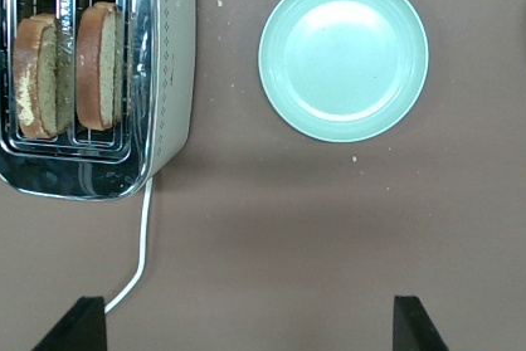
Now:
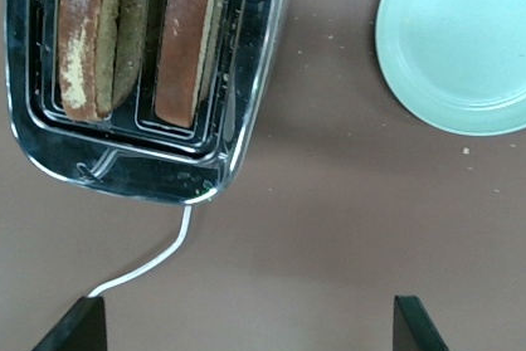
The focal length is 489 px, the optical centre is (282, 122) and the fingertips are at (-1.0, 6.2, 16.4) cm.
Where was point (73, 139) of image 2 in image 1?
[32, 158]
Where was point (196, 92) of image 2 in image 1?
[103, 104]
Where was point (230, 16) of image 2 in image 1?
[128, 60]
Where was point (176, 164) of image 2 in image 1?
[104, 166]
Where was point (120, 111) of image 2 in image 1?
[63, 134]
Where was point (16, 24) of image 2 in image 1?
out of view
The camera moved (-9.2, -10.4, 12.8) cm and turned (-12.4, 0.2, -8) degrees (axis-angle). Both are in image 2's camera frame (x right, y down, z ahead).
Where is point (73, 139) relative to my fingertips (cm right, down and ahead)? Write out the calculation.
Match in image 1: (32, 158)
Lens distortion: small
With the camera's turn undone = (32, 158) rotated by (12.4, -0.2, 8) degrees = (31, 16)
Parallax in y = 16 - 139 = -123 px
Pixels from centre = 16 - 122 = -106 px
Depth = (focal length × move down - pixels from centre × move ahead) / parallax = (489 × (-10.4) - (-106) × 12.8) / (-123) = (-5085.6 - (-1356.8)) / (-123) = -3728.8 / (-123) = 30.3 cm
Right of the camera = (x - centre x) × depth / focal length = (73 - 282) × 30.3 / 489 = -13.0 cm
Down from the camera = (y - centre y) × depth / focal length = (139 - 122) × 30.3 / 489 = 1.1 cm
From the fingertips = (right, down, depth) - fingertips = (-13.0, 1.1, 30.3) - (-1.0, 6.2, 16.4) = (-12.0, -5.1, 13.9) cm
Between the fingers? no
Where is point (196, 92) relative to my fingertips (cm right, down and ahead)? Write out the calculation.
Match in image 1: (103, 104)
Lens distortion: small
With the camera's turn undone = (103, 104) rotated by (12.4, -0.2, 8) degrees = (106, -31)
Parallax in y = -31 - 92 = -123 px
Pixels from centre = -31 - 122 = -153 px
Depth = (focal length × move down - pixels from centre × move ahead) / parallax = (489 × (-10.4) - (-153) × 12.8) / (-123) = (-5085.6 - (-1958.4)) / (-123) = -3127.2 / (-123) = 25.4 cm
Right of the camera = (x - centre x) × depth / focal length = (196 - 282) × 25.4 / 489 = -4.5 cm
Down from the camera = (y - centre y) × depth / focal length = (92 - 122) × 25.4 / 489 = -1.6 cm
From the fingertips = (right, down, depth) - fingertips = (-4.5, -1.6, 25.4) - (-1.0, 6.2, 16.4) = (-3.5, -7.8, 9.0) cm
Between the fingers? no
